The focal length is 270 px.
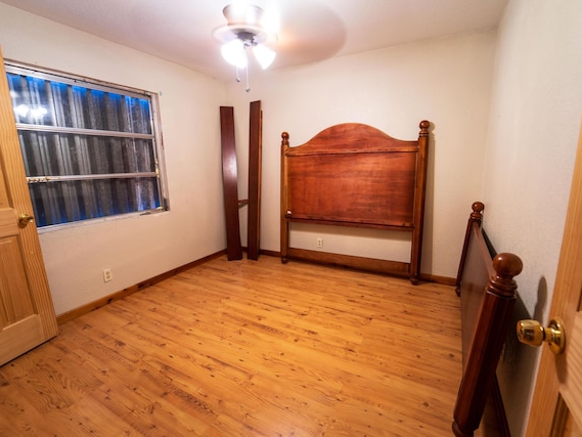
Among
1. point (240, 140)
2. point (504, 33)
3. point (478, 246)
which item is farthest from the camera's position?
point (240, 140)

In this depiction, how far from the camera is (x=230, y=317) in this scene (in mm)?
2290

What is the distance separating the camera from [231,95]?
3.70m

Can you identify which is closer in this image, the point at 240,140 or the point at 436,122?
the point at 436,122

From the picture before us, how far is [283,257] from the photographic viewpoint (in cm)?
351

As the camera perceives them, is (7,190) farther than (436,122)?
No

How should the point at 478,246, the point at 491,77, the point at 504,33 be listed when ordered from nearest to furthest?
the point at 478,246, the point at 504,33, the point at 491,77

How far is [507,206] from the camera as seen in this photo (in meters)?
1.45

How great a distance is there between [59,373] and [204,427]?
108 cm

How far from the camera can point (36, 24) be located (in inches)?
81.2

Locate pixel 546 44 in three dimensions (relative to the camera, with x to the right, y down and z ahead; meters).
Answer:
(1.04, -0.71, 1.05)

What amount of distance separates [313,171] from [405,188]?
1.04 m

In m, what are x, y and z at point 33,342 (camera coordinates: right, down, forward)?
(-1.80, 0.87, 1.96)

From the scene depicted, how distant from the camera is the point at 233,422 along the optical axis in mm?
1361

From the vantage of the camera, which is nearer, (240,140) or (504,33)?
(504,33)

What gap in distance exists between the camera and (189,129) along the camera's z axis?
3.27 m

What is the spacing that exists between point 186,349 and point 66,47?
2.55m

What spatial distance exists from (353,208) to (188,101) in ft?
7.55

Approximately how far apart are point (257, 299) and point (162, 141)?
1.98 metres

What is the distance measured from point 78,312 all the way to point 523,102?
3.46m

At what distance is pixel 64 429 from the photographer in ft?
4.48

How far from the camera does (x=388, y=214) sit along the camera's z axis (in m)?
2.82

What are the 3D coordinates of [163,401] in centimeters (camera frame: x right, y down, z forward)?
(-69, 100, 149)
